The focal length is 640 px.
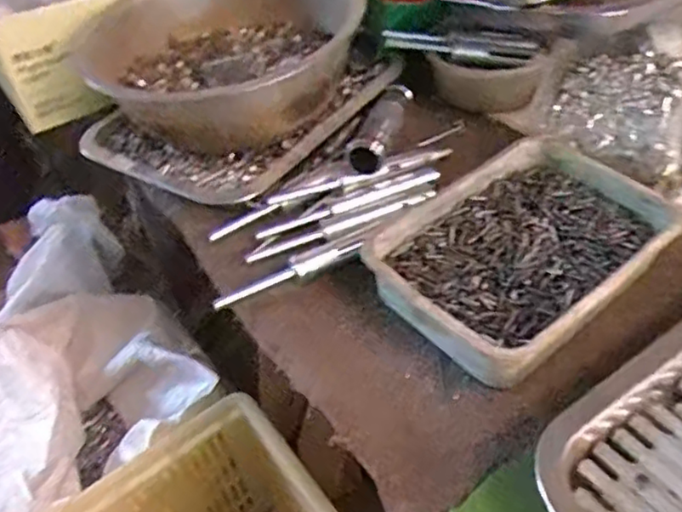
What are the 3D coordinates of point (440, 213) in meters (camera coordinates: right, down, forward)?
(0.066, -0.029, 0.426)

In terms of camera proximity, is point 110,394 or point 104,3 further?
point 110,394

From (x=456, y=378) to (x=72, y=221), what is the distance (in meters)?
0.651

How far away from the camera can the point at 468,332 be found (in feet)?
1.123

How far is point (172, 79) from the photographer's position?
20.06 inches

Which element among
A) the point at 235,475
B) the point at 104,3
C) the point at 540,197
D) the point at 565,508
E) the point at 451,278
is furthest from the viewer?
the point at 235,475

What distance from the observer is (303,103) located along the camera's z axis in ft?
1.556

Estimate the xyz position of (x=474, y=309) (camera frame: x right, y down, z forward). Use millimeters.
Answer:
(77, 31, 371)

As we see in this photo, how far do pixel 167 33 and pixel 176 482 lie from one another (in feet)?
1.630

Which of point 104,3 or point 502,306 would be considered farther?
point 104,3

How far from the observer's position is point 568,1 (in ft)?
1.542

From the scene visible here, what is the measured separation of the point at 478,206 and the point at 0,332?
0.714 m

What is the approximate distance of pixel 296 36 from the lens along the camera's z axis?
54.0cm

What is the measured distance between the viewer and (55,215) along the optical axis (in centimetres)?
87.3

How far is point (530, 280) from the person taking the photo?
0.386 metres

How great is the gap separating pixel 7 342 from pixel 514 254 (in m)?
0.705

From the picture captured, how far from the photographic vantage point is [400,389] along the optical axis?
368 millimetres

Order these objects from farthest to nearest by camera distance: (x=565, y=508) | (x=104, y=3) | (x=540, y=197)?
(x=104, y=3) → (x=540, y=197) → (x=565, y=508)

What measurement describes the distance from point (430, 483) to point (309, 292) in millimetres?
146

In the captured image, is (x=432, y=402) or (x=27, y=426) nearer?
(x=432, y=402)

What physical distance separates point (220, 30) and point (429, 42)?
195mm

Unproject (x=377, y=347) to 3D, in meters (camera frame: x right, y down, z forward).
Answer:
(0.023, 0.056, 0.391)

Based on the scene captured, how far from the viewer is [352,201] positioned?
0.469 m
